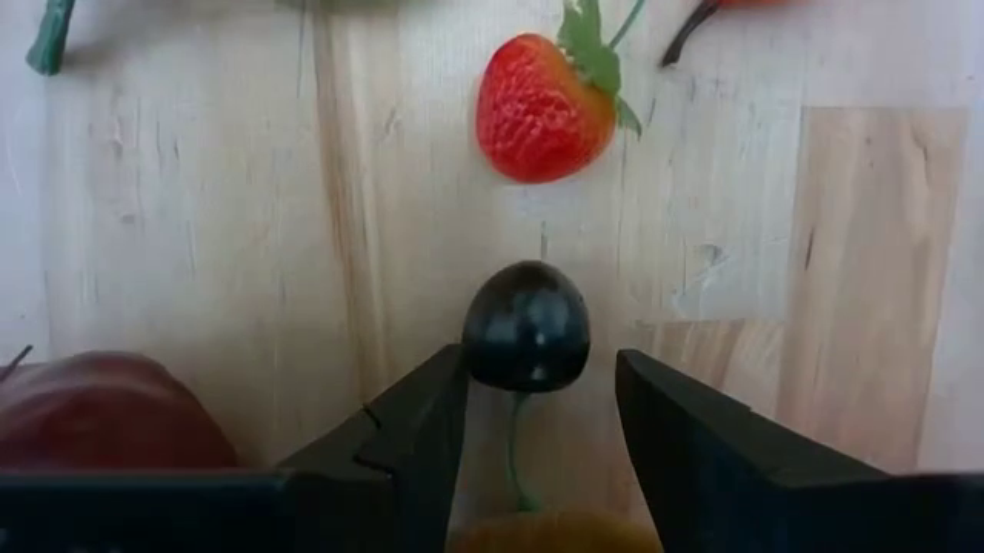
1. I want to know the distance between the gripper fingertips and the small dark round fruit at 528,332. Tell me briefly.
2.1 centimeters away.
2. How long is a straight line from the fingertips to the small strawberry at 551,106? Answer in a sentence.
I'd put it at 5.4 centimeters.
